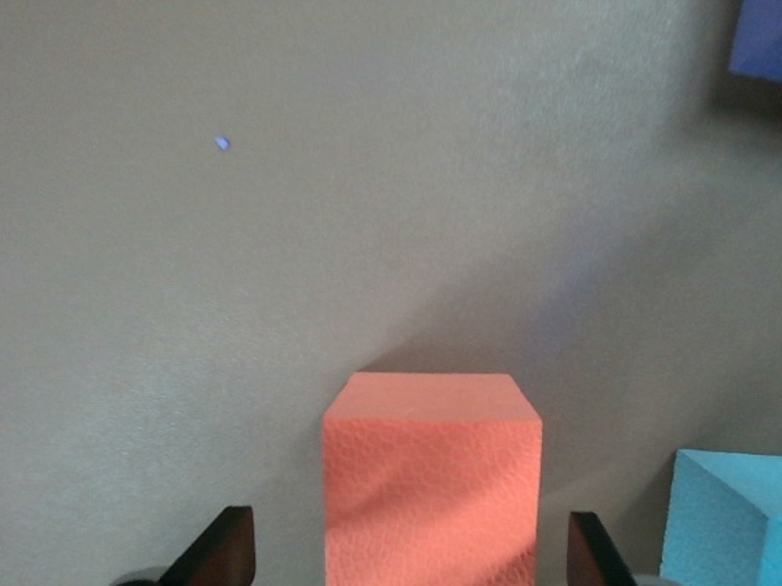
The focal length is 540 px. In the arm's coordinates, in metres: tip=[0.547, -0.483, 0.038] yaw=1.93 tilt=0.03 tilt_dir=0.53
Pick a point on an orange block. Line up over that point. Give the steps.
Orange block: pixel (429, 495)
Going straight down, the gripper lands at: (412, 538)
Gap right in the picture ≈ 0.006 m
Gap up in the picture ≈ 0.021 m
Picture right, in the arm's axes = (cos(yaw), sin(yaw)) = (cos(1.93), sin(1.93)) = (-0.352, 0.936)
Picture up, in the arm's axes = (-sin(yaw), cos(yaw)) = (-0.936, -0.352)
Move = gap right · picture right + gap up · picture up = 0.006 · (-0.352, 0.936) + 0.021 · (-0.936, -0.352) = (-0.022, -0.002) m
Target = tip + move = (0.547, -0.483) + (-0.022, -0.002) = (0.525, -0.485) m
Distance to move = √((-0.022)² + (-0.002)²) = 0.022 m
Already lined up (within 0.02 m)? 0.022 ≥ 0.02, so no
